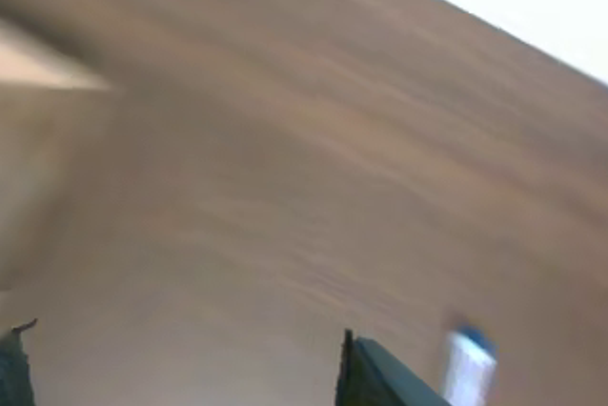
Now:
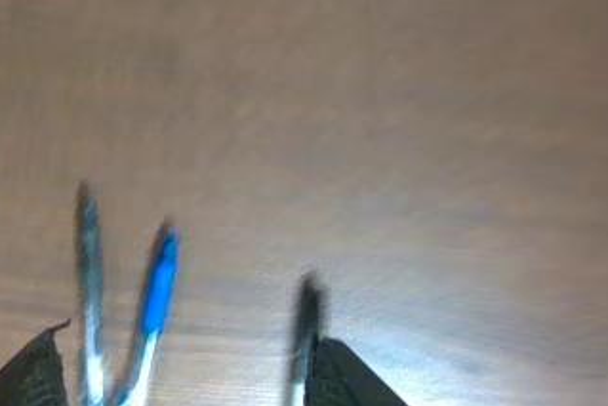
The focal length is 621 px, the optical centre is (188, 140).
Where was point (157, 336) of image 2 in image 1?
out of view
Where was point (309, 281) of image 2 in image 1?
out of view
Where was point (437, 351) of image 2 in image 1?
out of view
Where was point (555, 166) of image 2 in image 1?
out of view
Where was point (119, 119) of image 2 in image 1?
[268, 345]
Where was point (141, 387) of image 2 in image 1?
out of view
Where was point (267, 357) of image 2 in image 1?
out of view
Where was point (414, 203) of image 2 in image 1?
out of view
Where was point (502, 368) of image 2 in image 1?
out of view
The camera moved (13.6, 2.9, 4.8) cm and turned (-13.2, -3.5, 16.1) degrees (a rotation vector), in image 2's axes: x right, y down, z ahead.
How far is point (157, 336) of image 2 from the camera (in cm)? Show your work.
Same point in image 1: out of view, so can't triangulate
Depth by eye ≈ 35.7 cm
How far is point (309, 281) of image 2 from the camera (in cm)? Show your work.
Same point in image 1: out of view, so can't triangulate
Depth by eye ≈ 36.6 cm
